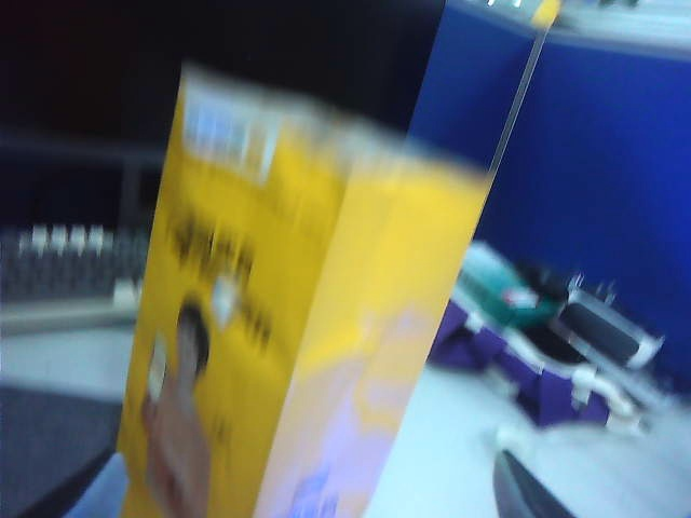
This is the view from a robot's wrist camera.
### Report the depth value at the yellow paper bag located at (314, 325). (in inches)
7.3 inches

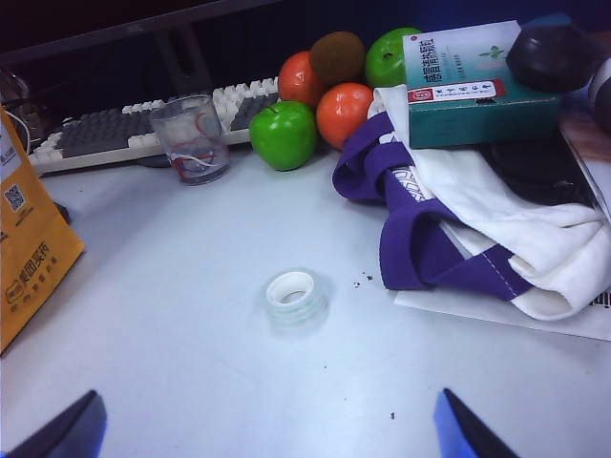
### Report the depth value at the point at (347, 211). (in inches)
16.5 inches

